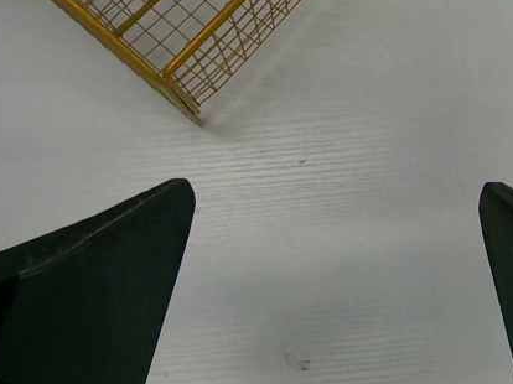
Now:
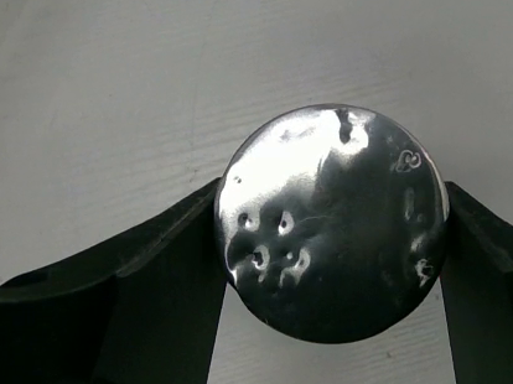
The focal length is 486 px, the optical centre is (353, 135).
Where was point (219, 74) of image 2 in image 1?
[483, 50]
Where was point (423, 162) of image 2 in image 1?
moved
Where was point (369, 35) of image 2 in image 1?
out of view
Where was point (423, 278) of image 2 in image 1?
moved
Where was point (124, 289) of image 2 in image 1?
on the gripper
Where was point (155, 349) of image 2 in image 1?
on the gripper
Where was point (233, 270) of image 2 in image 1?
moved
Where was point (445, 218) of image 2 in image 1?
on the gripper
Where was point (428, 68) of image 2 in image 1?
out of view
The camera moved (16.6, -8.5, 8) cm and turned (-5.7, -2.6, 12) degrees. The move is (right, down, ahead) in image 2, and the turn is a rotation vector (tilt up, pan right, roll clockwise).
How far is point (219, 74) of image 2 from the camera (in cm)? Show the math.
Same point in image 1: (483, 50)
Lens distortion: small
Corrected for the turn = (483, 50) rotated by (5.7, 2.6, -12) degrees = (484, -31)
Parallax in x = 484 - 219 = 265 px
Pixels from centre = 484 - 353 = 131 px
Depth = (focal length * move right - pixels from centre * move ahead) / parallax = (486 * 16.6 - 131 * 8) / 265 = (8067.6 - 1048) / 265 = 7019.6 / 265 = 26.5 cm
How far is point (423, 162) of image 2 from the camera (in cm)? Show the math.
Same point in image 1: it moved, so can't triangulate
Depth ≈ 11.3 cm
